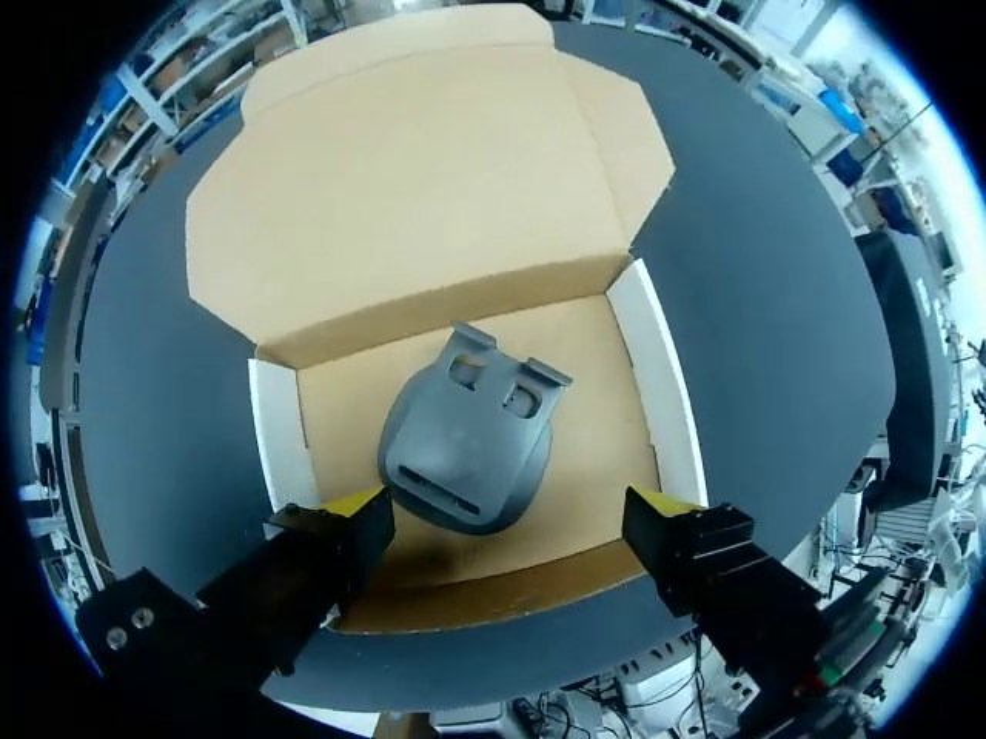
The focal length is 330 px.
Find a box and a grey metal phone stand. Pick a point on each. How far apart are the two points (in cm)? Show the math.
Box: at (279, 439), depth ~ 13.3 cm
Grey metal phone stand: at (466, 441), depth ~ 14.8 cm
Difference in the image plane ~ 9.6 cm
Depth difference = 14.8 - 13.3 = 1.5 cm
Straight-line distance = sqrt(difference in the image plane**2 + depth difference**2) = sqrt(9.6**2 + 1.5**2) = 9.7 cm
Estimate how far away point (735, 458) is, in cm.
17.3
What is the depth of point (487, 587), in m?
0.145
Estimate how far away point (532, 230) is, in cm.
13.7
